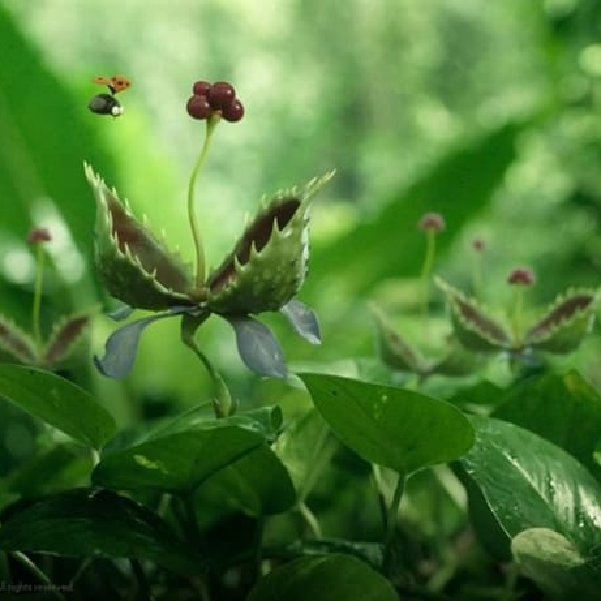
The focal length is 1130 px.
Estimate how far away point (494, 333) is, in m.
0.48
